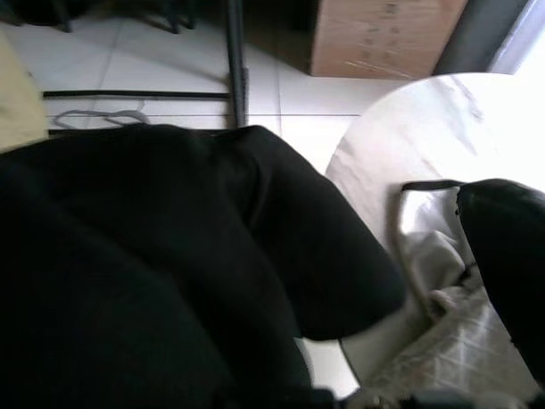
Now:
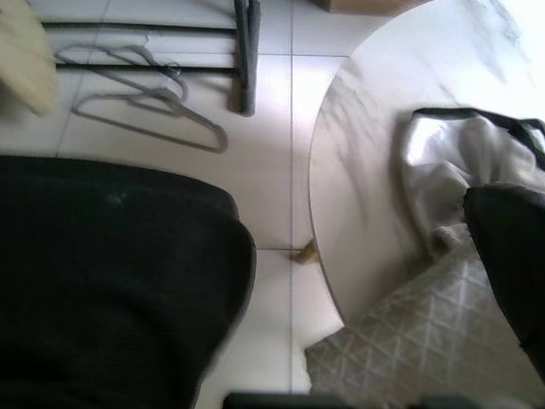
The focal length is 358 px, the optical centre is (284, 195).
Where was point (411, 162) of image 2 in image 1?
[405, 231]
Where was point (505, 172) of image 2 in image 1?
hidden
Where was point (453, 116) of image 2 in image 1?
[436, 187]
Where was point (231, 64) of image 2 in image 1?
[223, 125]
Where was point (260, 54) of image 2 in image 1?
[250, 115]
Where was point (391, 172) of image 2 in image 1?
[388, 241]
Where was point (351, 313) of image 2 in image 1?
[366, 377]
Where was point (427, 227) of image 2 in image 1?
[424, 290]
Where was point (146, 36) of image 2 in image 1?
[142, 101]
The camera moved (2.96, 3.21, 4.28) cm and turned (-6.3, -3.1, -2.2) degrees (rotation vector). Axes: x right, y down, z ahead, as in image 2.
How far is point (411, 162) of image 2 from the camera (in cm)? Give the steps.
Match in image 1: (405, 231)
Lens distortion: small
Without the rotation = (405, 231) rotated by (6.3, 3.1, 2.2) degrees = (425, 197)
Shift in y = 197 - 162 = 35 px
Pixels from centre = 197 - 195 = 2 px
Depth = (focal length · move down - pixels from centre · move ahead) / shift = (358 · 3.21 - 2 · 4.28) / 35 = (1149.18 - 8.56) / 35 = 1140.62 / 35 = 32.6 cm
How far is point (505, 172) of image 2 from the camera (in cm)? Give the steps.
Match in image 1: hidden, so can't triangulate
Depth ≈ 30.7 cm
